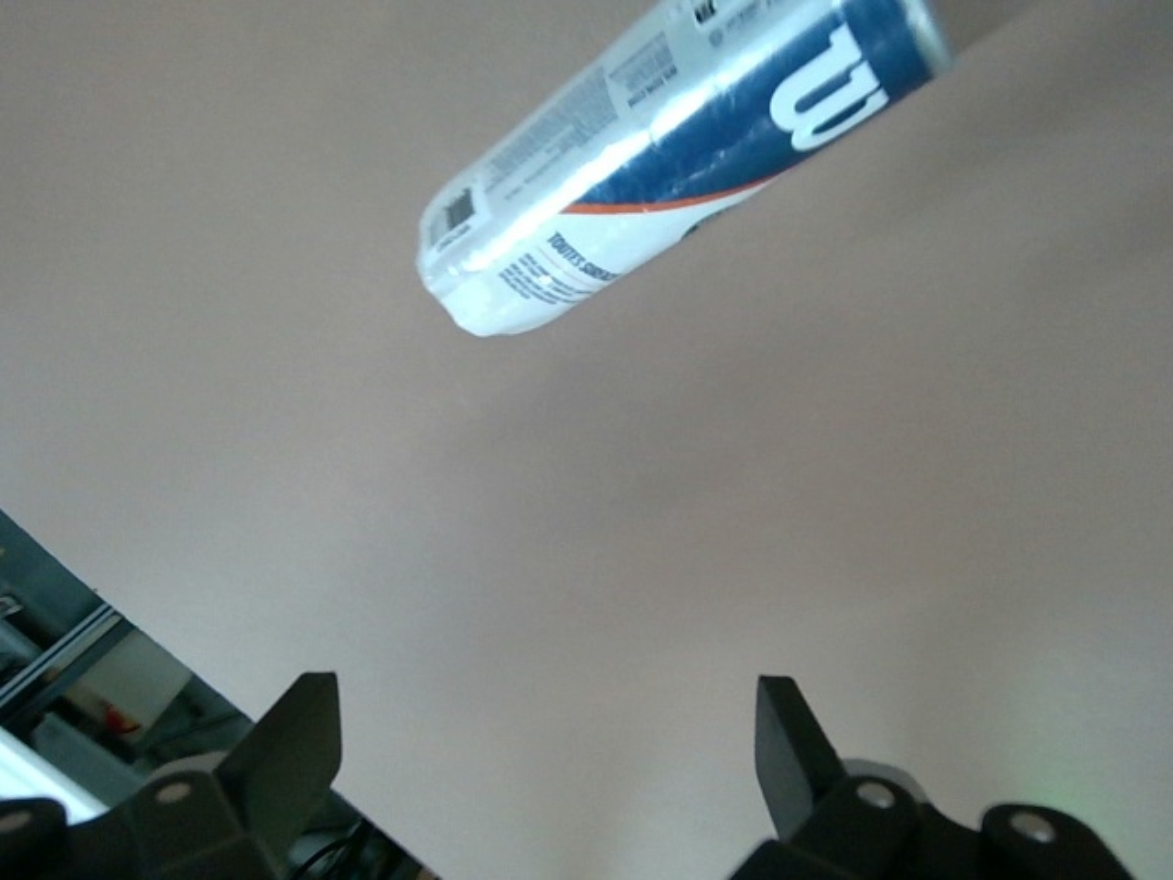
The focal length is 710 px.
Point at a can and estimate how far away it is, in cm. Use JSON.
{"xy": [715, 96], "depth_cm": 21.7}
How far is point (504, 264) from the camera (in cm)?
28.0
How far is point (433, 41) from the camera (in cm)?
31.5
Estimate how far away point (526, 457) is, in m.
0.44
